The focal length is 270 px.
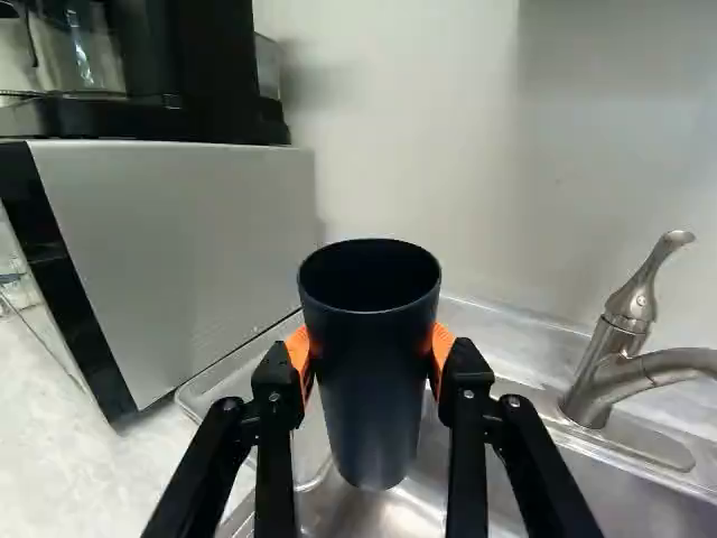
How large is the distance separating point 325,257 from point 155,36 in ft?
1.126

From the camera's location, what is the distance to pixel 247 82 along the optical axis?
1.189 feet

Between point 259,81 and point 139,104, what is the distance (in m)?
0.189

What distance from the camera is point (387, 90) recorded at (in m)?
0.437

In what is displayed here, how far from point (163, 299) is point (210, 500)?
286 mm

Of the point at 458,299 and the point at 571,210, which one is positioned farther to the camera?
the point at 458,299

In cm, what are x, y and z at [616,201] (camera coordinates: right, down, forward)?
(33.0, -10.6, 34.9)

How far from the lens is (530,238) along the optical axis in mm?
414

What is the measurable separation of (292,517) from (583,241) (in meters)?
0.468

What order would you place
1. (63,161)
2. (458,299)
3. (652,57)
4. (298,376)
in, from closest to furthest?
(298,376)
(63,161)
(652,57)
(458,299)

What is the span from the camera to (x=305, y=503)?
285mm

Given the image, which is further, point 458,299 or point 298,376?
point 458,299

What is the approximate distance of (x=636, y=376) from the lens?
0.263 metres

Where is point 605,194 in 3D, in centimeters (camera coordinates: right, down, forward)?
(31.8, -11.6, 35.3)

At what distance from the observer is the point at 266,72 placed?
0.405 meters

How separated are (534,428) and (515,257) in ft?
1.251

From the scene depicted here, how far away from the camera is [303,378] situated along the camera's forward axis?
128 mm

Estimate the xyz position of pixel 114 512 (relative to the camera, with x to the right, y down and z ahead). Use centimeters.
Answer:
(-24.2, 22.2, 24.6)

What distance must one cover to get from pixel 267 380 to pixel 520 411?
11.0 cm

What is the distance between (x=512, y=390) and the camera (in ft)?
1.324

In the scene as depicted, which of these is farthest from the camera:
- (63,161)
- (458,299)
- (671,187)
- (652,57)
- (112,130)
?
(458,299)

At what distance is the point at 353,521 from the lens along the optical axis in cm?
33.6

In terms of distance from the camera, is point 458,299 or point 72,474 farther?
point 458,299
